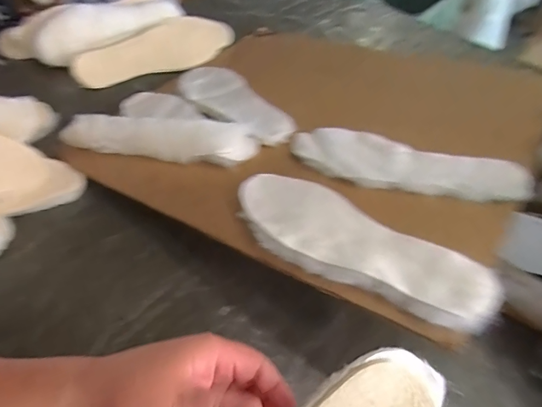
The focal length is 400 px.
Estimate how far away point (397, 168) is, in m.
0.49
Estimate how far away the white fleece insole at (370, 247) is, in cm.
41.1
